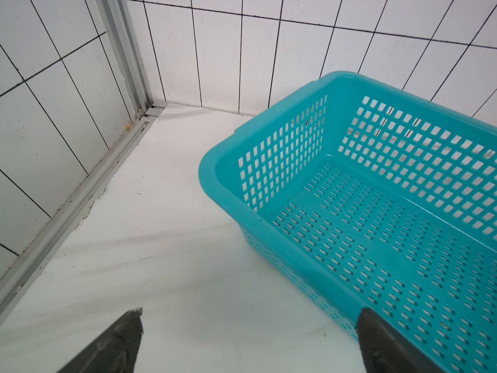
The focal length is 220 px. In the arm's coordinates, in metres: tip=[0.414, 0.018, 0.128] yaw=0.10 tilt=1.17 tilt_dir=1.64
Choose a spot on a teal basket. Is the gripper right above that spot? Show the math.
Teal basket: at (378, 193)
Spot straight below the gripper: (233, 354)
Gap right in the picture: about 0.194 m
Gap up in the picture: about 0.172 m
Picture right, in the arm's axes = (cos(yaw), sin(yaw)) = (cos(0.10), sin(0.10)) = (0.995, 0.100)
Picture up, in the arm's axes = (-sin(yaw), cos(yaw)) = (-0.100, 0.995)
Move = gap right * picture right + gap up * picture up = 0.194 * (0.995, 0.100) + 0.172 * (-0.100, 0.995) = (0.176, 0.191) m
Goal = tip + move = (0.414, 0.018) + (0.176, 0.191) = (0.590, 0.209) m
Distance to move = sqrt(0.176^2 + 0.191^2) = 0.260 m
Lined up (within 0.02 m)? 0.260 >= 0.02, so no
